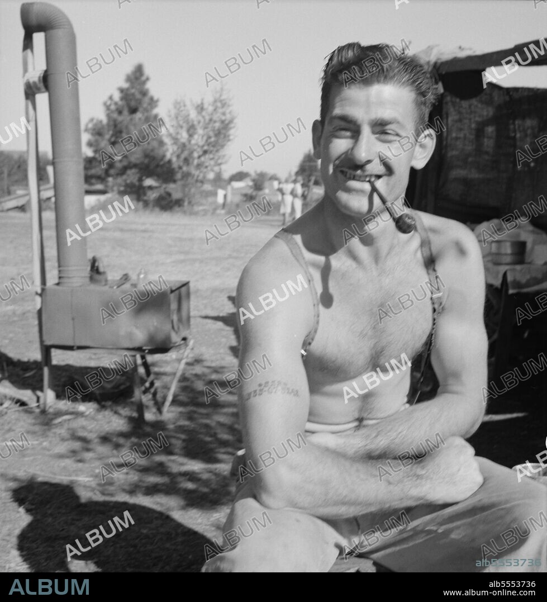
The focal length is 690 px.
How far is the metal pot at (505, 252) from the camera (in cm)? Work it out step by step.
Edge pixels: (489, 252), (525, 252)
Physical span ≈ 30.4 cm
Span in pixels = 525 - 489 = 36 px
Distance from the camera = focal length · physical span / span in pixels = 690 · 30.4 / 36 = 582.7 cm
